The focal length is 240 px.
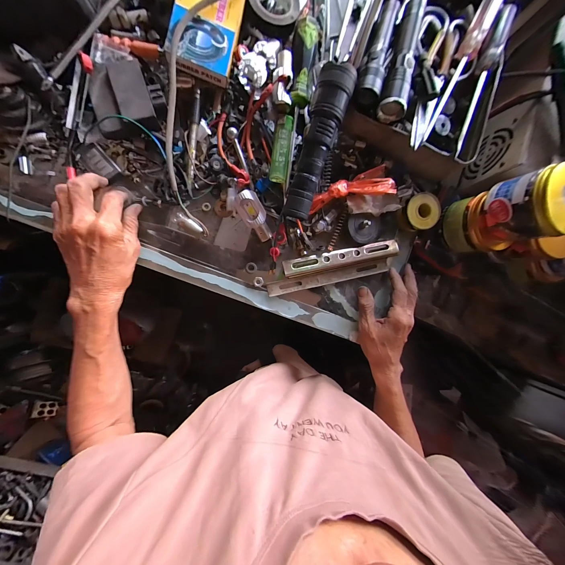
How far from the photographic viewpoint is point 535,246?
0.334 metres

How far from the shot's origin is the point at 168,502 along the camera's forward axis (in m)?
0.186

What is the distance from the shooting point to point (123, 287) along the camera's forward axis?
0.287m

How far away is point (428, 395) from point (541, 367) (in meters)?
0.602

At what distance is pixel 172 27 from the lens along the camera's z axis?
0.274m

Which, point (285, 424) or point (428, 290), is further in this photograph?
point (428, 290)

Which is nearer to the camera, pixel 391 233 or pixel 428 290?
pixel 391 233

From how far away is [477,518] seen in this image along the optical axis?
0.203 metres

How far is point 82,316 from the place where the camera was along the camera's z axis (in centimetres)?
27.2

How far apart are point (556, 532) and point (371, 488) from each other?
107.8cm

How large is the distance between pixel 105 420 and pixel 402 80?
1.849 ft

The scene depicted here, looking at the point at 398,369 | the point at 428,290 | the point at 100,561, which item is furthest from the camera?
the point at 428,290

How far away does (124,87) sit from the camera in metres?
0.287

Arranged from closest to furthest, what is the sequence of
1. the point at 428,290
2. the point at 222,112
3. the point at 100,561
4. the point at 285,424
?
the point at 100,561, the point at 285,424, the point at 222,112, the point at 428,290

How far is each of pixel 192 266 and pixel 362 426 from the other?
0.303 metres

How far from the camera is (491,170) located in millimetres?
362

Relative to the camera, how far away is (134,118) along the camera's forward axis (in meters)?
0.285

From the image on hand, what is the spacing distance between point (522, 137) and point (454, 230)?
0.146m

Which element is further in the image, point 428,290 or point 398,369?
point 428,290

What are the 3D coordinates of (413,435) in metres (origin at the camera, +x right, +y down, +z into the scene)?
(0.208, 0.242, 0.377)

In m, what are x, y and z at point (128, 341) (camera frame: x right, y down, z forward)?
(-0.618, 0.238, 0.957)

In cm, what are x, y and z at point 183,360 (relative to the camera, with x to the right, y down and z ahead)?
(-45.4, 35.7, 108.9)

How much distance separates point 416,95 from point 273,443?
47.1 centimetres
